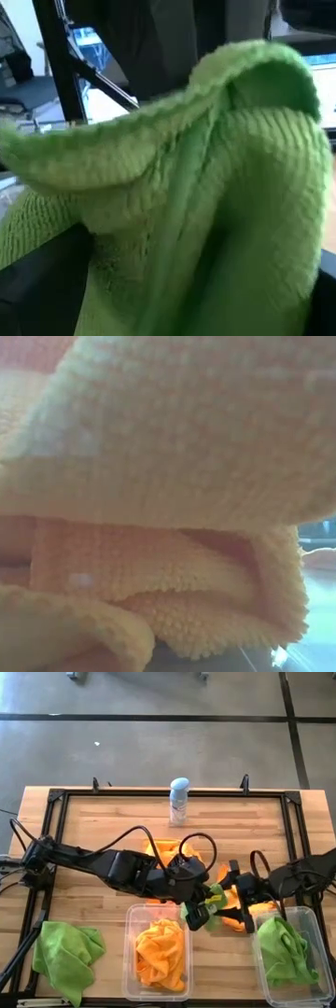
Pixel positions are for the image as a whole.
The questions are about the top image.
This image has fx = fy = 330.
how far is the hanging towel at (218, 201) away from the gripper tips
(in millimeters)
37
